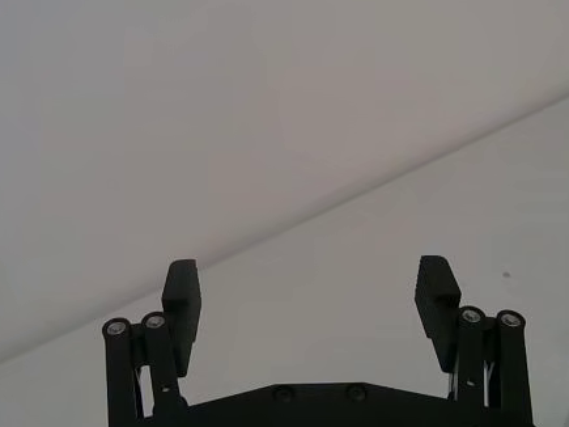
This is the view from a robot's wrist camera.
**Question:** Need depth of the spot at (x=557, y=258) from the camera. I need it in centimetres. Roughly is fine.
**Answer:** About 33cm.

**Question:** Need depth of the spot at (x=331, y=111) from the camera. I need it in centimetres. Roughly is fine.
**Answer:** About 39cm.

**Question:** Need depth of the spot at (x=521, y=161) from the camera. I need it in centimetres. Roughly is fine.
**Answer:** About 44cm.

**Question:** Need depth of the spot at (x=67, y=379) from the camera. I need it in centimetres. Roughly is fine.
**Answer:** About 28cm.

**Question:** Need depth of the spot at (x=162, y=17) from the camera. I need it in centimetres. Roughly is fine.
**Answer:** About 29cm.

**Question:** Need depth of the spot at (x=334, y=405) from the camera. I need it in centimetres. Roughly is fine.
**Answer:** About 10cm.

